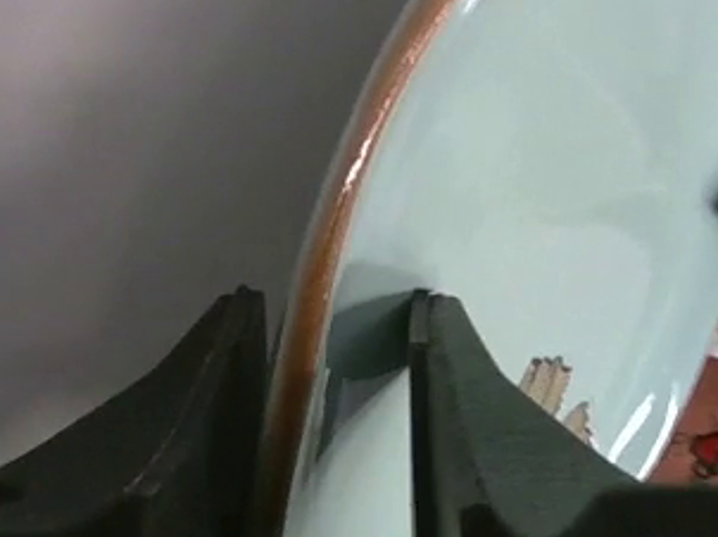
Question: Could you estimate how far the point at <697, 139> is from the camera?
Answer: Looking through the camera, the point at <697, 139> is about 22.0 cm away.

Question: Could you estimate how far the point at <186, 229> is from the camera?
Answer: Looking through the camera, the point at <186, 229> is about 16.0 cm away.

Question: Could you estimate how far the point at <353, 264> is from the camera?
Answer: Looking through the camera, the point at <353, 264> is about 12.3 cm away.

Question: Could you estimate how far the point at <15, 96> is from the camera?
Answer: Looking through the camera, the point at <15, 96> is about 12.5 cm away.

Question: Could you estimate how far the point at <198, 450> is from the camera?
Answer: Looking through the camera, the point at <198, 450> is about 8.9 cm away.

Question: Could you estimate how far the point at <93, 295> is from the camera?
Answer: Looking through the camera, the point at <93, 295> is about 15.0 cm away.

